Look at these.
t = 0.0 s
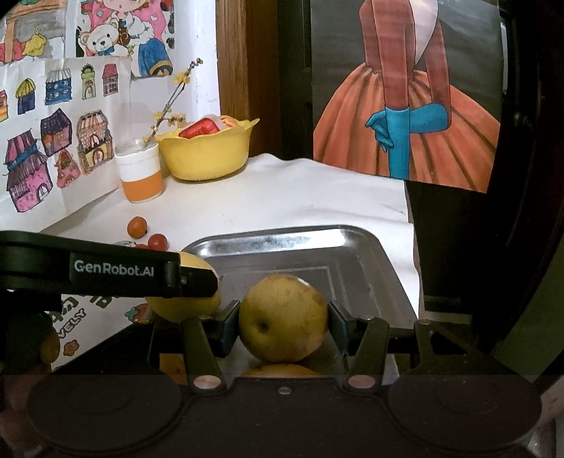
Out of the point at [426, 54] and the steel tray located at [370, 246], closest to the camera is the steel tray located at [370, 246].
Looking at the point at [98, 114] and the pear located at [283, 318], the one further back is the point at [98, 114].
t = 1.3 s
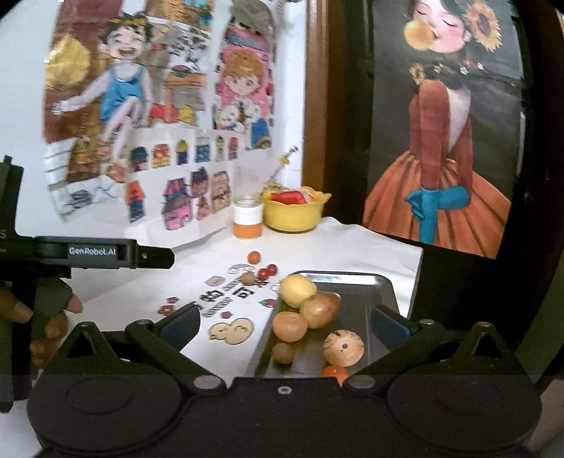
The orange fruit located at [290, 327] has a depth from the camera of 35 cm.
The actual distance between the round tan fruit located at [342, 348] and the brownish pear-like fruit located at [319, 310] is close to 8 cm.
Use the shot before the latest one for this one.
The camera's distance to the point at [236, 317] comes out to 12 cm.
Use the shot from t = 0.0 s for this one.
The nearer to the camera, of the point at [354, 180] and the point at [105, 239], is the point at [105, 239].
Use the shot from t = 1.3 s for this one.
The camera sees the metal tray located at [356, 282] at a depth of 51 cm.
